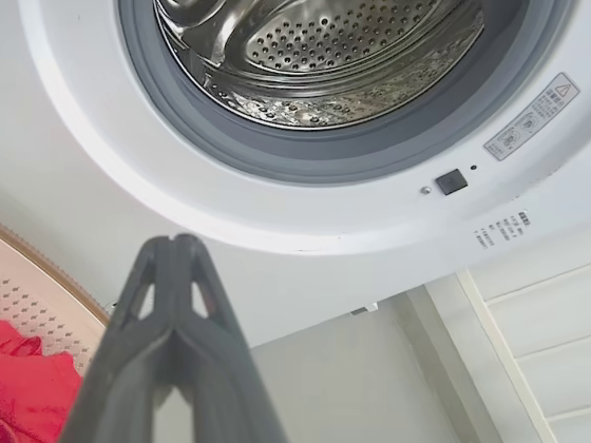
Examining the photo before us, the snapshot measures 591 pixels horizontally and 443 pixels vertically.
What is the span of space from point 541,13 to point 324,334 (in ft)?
3.254

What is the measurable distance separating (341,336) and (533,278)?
955 mm

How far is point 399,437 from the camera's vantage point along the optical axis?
140.6cm

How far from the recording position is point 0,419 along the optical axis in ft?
1.310

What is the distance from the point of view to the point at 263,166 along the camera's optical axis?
518 mm

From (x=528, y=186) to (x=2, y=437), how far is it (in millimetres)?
512

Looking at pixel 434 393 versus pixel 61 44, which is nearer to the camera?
pixel 61 44

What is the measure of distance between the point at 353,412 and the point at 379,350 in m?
0.330

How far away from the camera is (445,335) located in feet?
6.871

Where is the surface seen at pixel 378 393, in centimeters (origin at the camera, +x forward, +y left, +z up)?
(141.8, -20.8, -44.9)

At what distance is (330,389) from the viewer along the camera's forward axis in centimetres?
121.6

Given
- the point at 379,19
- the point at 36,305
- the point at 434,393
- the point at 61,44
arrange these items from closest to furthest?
1. the point at 61,44
2. the point at 36,305
3. the point at 379,19
4. the point at 434,393

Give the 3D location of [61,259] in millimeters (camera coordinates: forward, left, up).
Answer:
(574, 273, -47)

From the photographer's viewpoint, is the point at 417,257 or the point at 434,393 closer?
the point at 417,257

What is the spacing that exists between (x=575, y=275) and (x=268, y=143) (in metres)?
1.753

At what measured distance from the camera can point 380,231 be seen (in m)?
0.567

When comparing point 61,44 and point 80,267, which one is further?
point 80,267

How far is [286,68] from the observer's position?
0.852m

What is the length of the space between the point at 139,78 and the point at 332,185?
214mm

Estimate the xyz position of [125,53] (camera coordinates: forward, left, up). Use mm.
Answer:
(438, 148, 149)

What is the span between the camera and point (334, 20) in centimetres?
81.7

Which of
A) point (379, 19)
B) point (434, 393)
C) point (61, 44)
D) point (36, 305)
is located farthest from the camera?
point (434, 393)

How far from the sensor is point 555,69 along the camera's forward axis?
0.461 m
